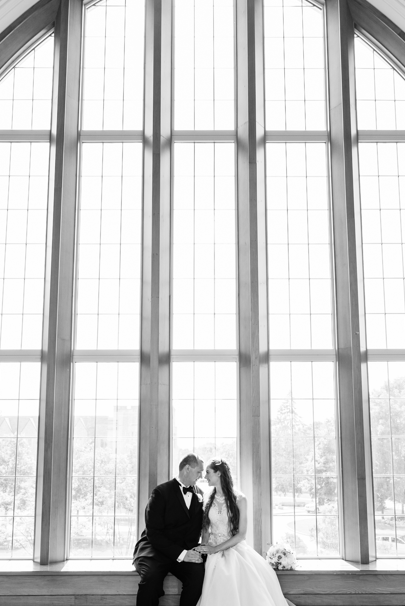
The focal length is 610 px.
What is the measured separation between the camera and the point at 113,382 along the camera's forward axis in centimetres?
606

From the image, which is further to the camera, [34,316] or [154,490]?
[34,316]

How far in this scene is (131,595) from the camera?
5061 mm

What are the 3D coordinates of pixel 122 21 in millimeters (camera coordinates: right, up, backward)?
(-886, 3108, -6866)

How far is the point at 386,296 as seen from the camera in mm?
6257

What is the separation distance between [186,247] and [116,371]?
1470 mm

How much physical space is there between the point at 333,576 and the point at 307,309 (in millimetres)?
2552

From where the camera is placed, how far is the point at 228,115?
6678mm

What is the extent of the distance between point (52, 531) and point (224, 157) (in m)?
4.17

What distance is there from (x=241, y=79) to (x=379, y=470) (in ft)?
14.1

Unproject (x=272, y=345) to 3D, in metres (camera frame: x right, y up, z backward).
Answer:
(0.72, -0.43, -6.17)

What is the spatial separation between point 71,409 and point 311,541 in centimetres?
268

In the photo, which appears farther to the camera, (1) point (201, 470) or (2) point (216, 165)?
(2) point (216, 165)

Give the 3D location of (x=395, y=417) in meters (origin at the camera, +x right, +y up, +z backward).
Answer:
(1.92, -1.14, -5.97)

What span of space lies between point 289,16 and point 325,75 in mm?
800

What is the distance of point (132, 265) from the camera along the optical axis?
6.30 metres

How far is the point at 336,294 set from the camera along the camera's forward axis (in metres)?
6.18

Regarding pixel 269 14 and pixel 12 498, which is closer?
pixel 12 498

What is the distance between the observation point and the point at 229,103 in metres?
6.70

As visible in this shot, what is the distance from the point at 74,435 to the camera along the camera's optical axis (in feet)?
19.5

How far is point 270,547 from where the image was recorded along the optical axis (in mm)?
5388
